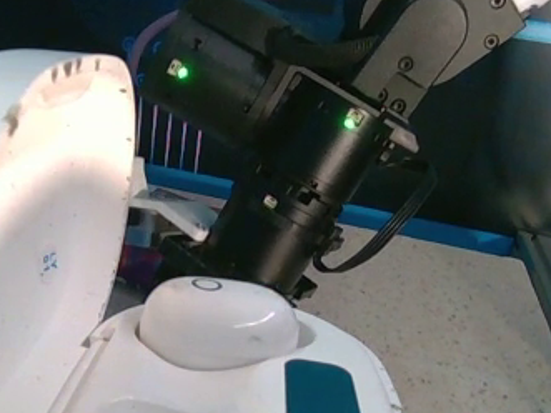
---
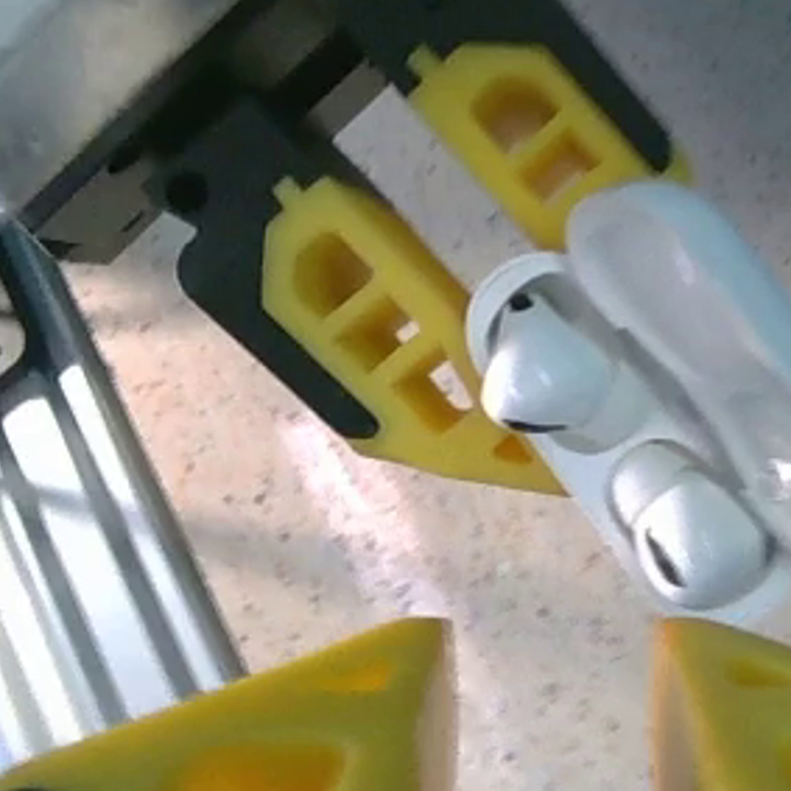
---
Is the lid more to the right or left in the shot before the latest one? left
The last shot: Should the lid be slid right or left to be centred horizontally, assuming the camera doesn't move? left
